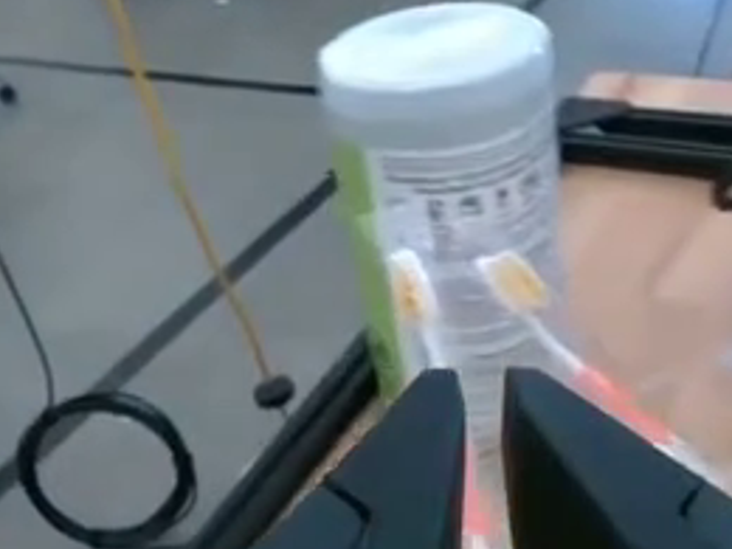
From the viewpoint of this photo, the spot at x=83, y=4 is 172.0 in away.
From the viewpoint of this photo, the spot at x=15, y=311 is 89.7 in away.
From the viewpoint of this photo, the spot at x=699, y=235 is 24.3 in away.
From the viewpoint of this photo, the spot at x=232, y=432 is 70.0 in away.
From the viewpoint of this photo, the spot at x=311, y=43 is 137.4 in away.
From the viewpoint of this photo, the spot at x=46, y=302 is 89.8 in away.
